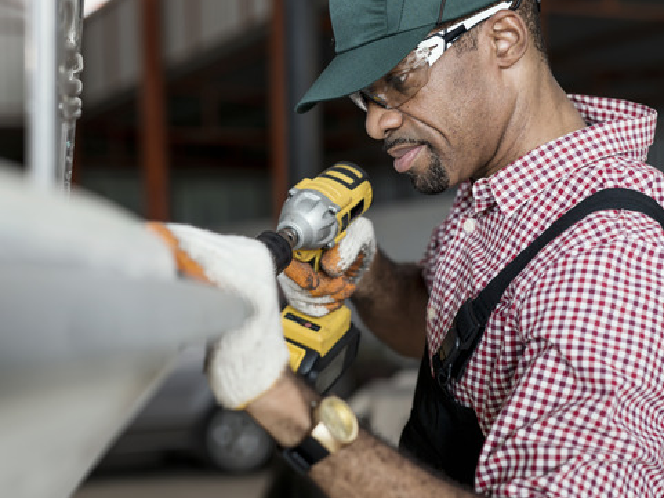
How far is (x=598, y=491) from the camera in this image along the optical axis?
3.54 feet

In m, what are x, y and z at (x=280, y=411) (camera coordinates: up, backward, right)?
(-0.18, -1.04, -0.06)

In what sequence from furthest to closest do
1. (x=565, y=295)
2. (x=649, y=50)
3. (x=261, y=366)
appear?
(x=649, y=50)
(x=565, y=295)
(x=261, y=366)

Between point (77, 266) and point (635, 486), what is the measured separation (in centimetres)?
76

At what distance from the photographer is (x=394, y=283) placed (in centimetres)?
183

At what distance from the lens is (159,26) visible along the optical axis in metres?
12.8

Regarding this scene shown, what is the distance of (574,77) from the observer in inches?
519

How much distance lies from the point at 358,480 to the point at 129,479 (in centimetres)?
602

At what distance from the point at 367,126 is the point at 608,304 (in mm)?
497

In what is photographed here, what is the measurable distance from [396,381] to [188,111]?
529 inches

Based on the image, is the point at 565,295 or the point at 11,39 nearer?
the point at 565,295

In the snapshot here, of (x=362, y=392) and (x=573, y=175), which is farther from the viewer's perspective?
(x=362, y=392)

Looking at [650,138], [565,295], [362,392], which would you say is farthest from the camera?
[362,392]

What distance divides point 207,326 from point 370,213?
7696 millimetres

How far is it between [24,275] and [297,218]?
2.77ft

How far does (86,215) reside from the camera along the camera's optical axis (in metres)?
0.67

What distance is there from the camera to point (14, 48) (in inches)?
676

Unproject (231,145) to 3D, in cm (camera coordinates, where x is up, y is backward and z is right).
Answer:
(209, -1880, -204)

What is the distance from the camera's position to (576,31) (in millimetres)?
11193

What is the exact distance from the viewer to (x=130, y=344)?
620 mm

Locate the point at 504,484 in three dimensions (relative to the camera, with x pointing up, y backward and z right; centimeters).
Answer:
(-28, -113, 20)

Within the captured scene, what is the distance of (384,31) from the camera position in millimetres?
1354

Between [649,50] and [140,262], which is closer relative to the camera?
[140,262]
